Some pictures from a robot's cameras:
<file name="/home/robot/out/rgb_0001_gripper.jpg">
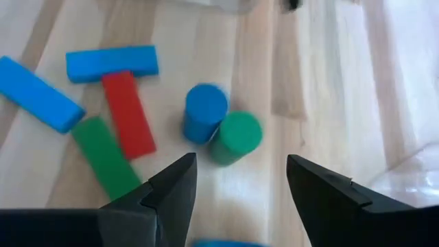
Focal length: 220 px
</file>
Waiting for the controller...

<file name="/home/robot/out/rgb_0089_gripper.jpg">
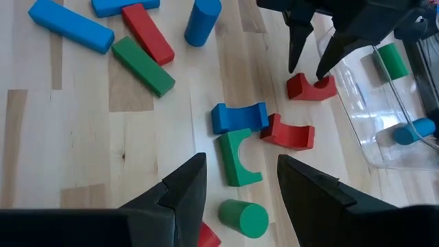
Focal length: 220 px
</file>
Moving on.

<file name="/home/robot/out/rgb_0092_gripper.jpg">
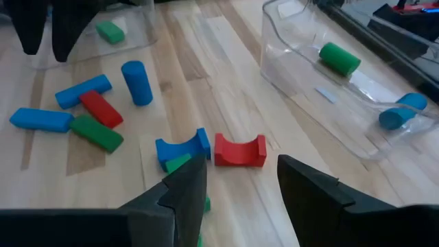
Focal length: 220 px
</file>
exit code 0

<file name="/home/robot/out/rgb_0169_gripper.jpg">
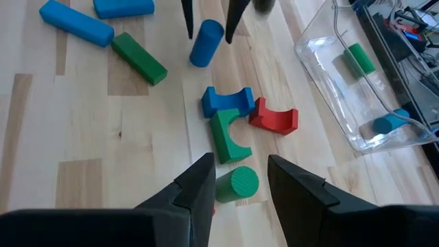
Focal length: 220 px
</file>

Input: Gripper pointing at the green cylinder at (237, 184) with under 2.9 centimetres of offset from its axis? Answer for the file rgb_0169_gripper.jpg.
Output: Nope
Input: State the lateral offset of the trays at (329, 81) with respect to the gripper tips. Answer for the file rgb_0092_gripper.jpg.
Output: Right: 16.5 centimetres
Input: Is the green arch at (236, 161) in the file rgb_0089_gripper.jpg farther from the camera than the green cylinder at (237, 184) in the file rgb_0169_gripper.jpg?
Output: Yep
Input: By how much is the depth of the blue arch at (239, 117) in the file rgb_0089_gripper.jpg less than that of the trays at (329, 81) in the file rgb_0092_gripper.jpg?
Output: 10.1 centimetres
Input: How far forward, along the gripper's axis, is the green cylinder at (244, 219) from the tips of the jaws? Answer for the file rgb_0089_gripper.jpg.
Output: Approximately 5.8 centimetres
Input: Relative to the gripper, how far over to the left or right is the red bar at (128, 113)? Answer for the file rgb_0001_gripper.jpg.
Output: Left: 9.1 centimetres
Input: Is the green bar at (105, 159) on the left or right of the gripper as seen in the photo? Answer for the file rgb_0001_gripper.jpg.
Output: Left
